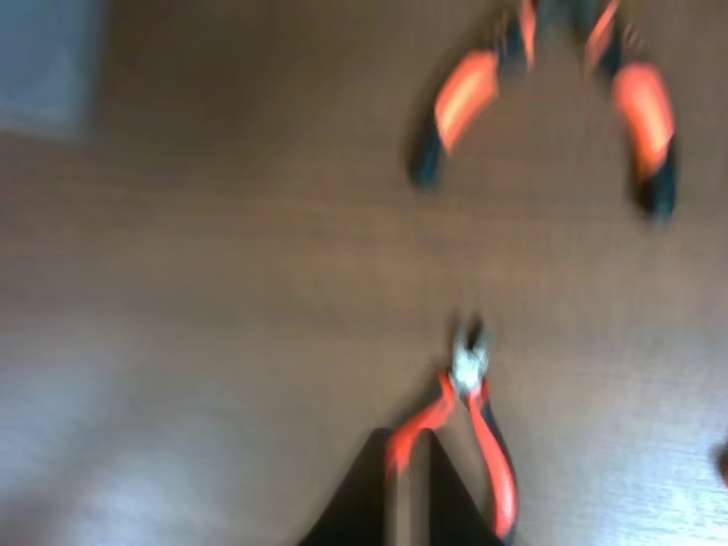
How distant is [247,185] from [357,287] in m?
0.079

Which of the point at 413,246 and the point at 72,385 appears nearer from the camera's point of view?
the point at 413,246

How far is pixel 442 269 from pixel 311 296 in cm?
7.0

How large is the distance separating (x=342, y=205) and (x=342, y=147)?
29 millimetres

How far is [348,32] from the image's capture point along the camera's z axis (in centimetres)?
24.6

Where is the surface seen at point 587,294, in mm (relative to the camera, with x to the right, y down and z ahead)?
(106, 10, 225)

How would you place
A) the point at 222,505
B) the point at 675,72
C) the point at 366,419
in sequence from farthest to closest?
the point at 222,505
the point at 366,419
the point at 675,72

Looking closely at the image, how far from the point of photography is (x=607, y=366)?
0.225 m

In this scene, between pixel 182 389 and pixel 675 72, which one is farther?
pixel 182 389

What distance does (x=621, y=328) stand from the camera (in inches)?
8.75

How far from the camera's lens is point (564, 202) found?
225 mm

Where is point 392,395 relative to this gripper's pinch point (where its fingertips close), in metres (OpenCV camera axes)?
(0.008, 0.028, 0.158)

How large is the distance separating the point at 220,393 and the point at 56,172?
159 mm

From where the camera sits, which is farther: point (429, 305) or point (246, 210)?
point (246, 210)

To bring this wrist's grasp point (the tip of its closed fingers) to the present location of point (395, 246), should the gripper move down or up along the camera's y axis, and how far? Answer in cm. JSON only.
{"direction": "up", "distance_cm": 4.8}

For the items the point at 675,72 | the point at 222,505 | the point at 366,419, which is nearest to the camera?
the point at 675,72

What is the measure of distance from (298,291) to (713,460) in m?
0.216

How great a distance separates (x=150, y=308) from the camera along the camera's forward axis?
28.5cm

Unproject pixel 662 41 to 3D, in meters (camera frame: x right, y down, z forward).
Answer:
(0.134, -0.104, 0.210)

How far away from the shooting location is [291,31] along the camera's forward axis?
253 mm

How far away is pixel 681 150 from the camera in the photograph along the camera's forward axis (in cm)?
21.0

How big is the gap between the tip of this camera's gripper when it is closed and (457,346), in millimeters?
151

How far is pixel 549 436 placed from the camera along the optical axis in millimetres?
234

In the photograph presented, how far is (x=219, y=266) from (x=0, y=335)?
0.153 m

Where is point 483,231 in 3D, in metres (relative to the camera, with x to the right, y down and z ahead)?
(0.058, -0.020, 0.236)

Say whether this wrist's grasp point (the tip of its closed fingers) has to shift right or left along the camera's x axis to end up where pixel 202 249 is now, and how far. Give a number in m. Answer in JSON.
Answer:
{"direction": "left", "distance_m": 0.094}

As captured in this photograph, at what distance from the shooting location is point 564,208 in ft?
0.739
